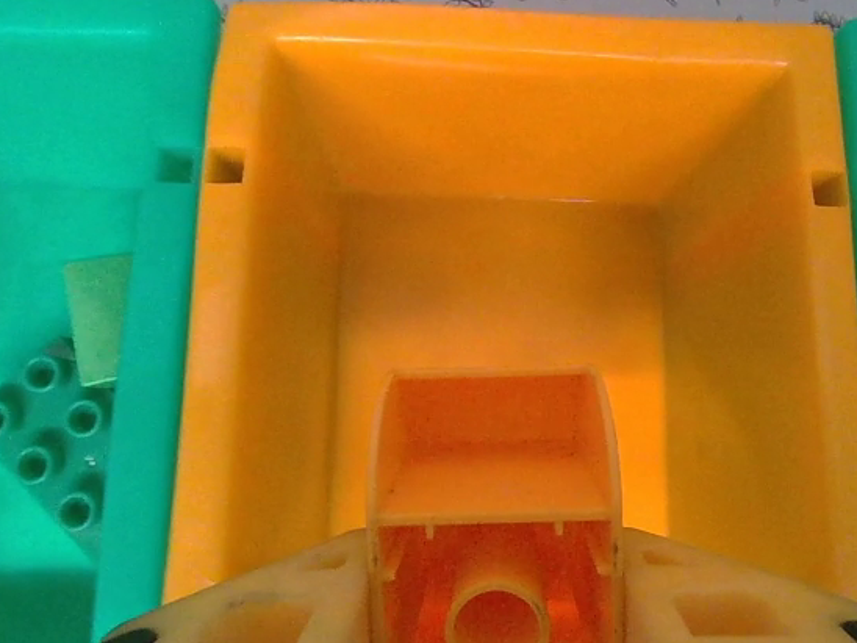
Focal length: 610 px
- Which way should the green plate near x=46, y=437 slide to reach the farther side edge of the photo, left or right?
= right
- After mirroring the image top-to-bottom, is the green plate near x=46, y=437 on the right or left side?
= left
